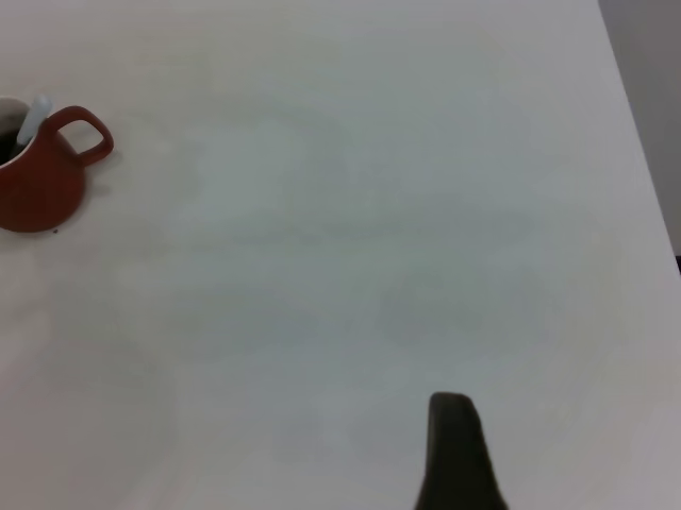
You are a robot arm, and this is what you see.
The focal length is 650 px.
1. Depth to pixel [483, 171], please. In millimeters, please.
Estimated at 589 mm.
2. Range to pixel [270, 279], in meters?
Its depth is about 0.543 m.
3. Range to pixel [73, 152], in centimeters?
58.1 cm or so.
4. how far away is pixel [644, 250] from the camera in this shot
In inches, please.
Looks like 21.5 in.
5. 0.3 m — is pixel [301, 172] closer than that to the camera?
no
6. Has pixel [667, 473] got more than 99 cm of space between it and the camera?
no
